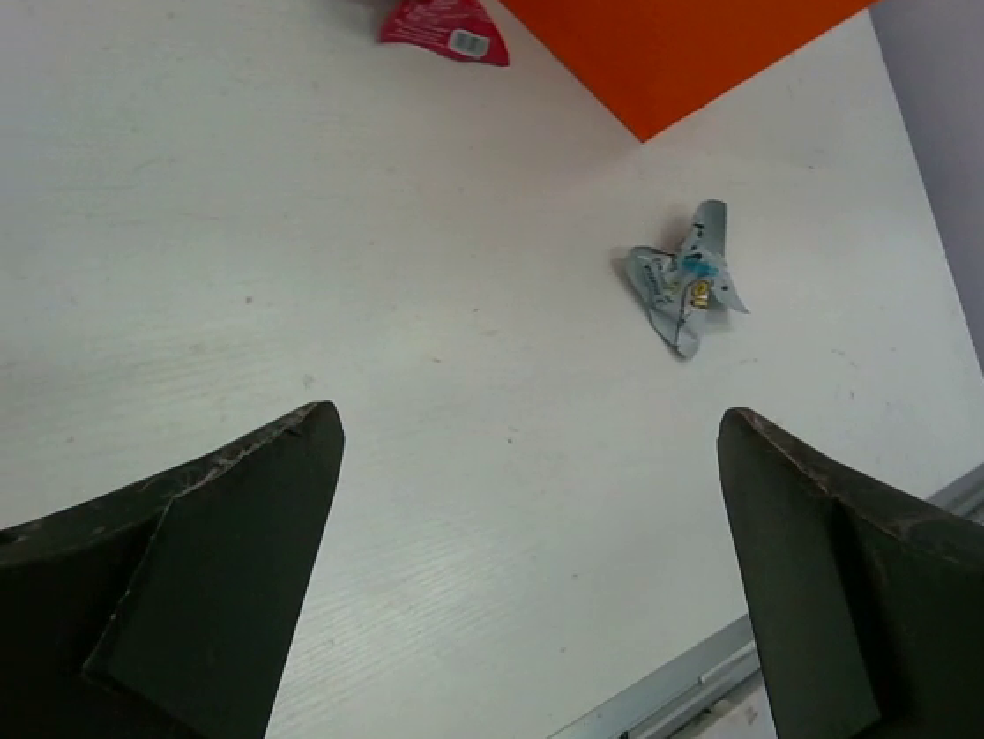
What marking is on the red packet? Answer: It has a barcode printed on a white patch.
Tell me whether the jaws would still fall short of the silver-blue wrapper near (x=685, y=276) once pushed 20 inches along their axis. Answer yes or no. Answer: no
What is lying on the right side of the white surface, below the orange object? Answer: It is a crumpled silver-blue wrapper.
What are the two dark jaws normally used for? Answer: They are used for gripping and picking up objects.
